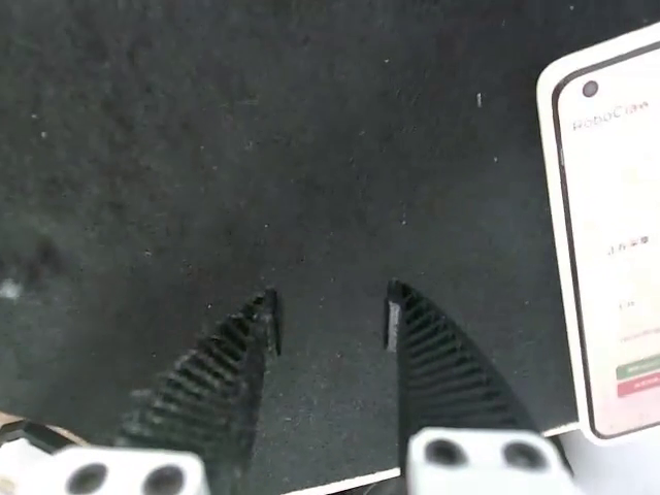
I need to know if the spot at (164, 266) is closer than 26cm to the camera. Yes.
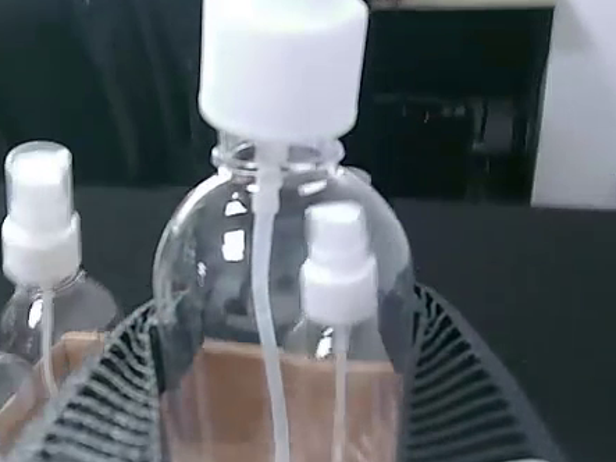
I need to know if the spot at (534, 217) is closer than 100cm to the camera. Yes.
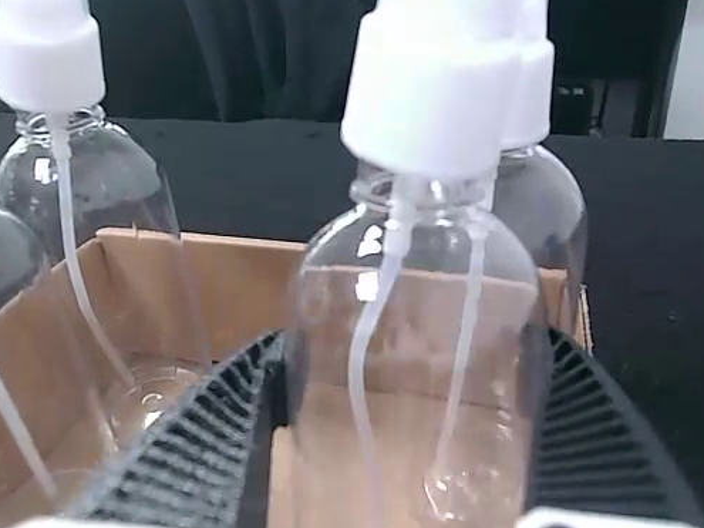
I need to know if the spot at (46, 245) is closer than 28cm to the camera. Yes.
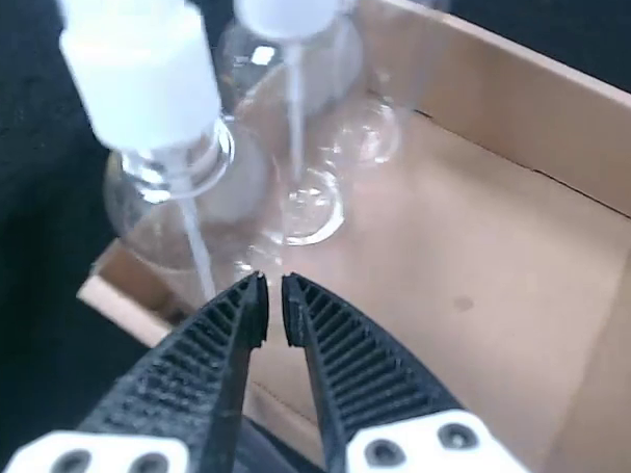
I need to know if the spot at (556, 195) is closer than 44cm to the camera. Yes.
